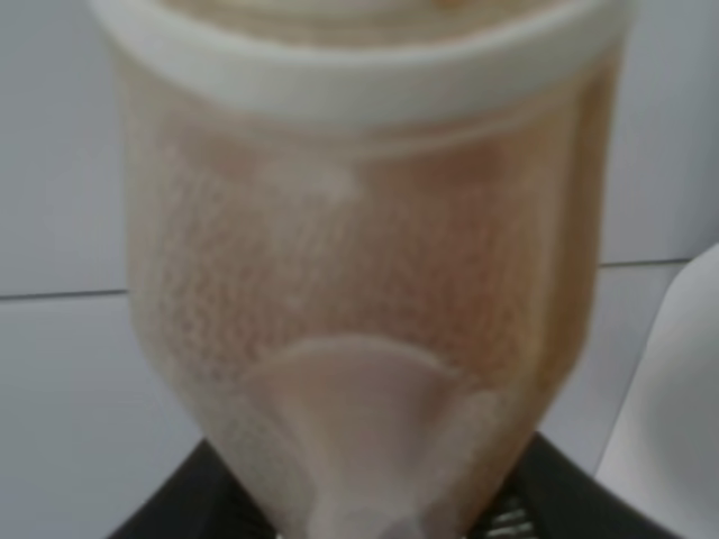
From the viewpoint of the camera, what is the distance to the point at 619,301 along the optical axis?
30.1cm

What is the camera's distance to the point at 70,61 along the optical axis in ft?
0.73

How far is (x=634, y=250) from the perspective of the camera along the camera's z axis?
11.41 inches

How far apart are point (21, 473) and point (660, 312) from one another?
11.67 inches

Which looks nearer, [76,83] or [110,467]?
[76,83]

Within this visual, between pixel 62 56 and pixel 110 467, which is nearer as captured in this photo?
pixel 62 56

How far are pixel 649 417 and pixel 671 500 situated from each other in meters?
0.04

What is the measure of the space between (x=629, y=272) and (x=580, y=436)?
0.10 metres

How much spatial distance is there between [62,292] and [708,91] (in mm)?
249

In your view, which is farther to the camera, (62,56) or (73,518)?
(73,518)

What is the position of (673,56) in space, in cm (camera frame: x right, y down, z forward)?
(11.0, -7.3, 24.1)

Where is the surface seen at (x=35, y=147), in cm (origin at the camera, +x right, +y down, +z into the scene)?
(-10.7, -3.9, 22.9)

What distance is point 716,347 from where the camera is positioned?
0.876 feet

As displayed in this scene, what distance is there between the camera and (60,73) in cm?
22.2

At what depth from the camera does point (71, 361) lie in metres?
0.28

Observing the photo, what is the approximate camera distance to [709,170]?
267 millimetres

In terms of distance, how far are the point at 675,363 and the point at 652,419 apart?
34mm

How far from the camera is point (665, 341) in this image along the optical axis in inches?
11.76

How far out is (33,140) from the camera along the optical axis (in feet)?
0.75

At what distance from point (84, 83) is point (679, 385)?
25.9 centimetres

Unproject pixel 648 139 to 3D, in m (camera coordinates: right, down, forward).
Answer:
(0.110, -0.048, 0.262)
